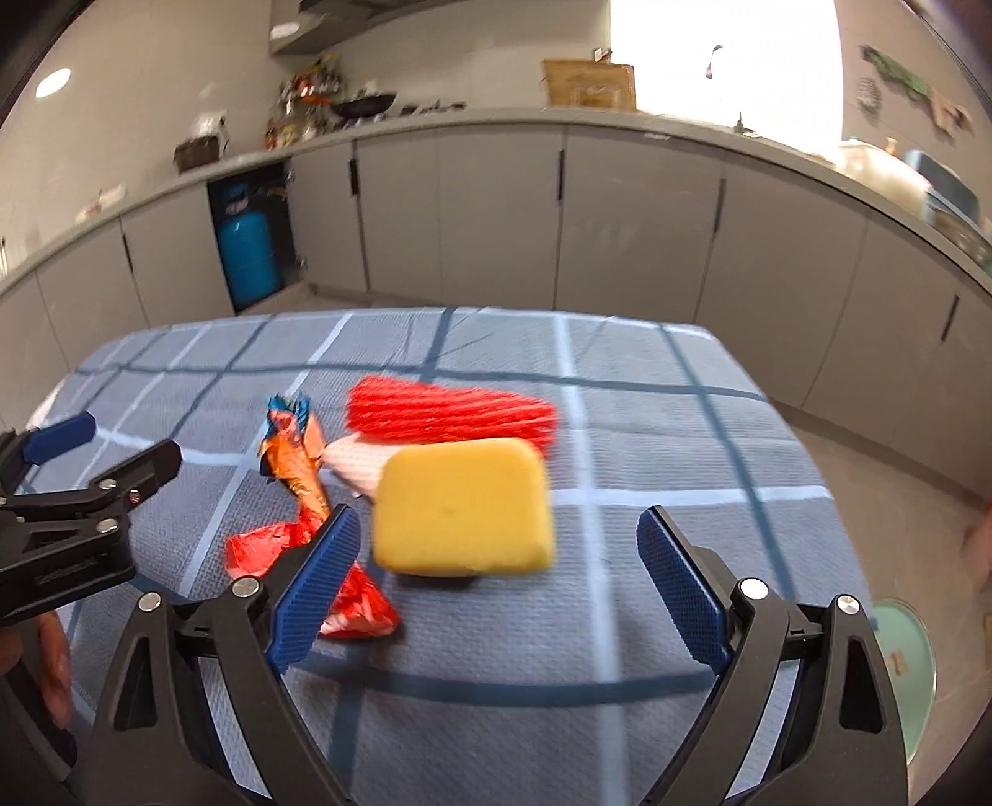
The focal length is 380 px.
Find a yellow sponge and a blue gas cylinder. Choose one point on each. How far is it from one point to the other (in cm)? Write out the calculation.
Yellow sponge: at (456, 508), depth ≈ 14.1 cm
Blue gas cylinder: at (246, 242), depth ≈ 134.3 cm
Offset in the image plane ≈ 136.9 cm
Depth offset = 134.3 − 14.1 = 120.2 cm
Distance = √(offset in the image plane² + depth offset²) = √(136.9² + 120.2²) = 182.2 cm
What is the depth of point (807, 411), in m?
0.89
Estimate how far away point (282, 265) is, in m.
1.59
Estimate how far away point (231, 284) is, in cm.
138.5
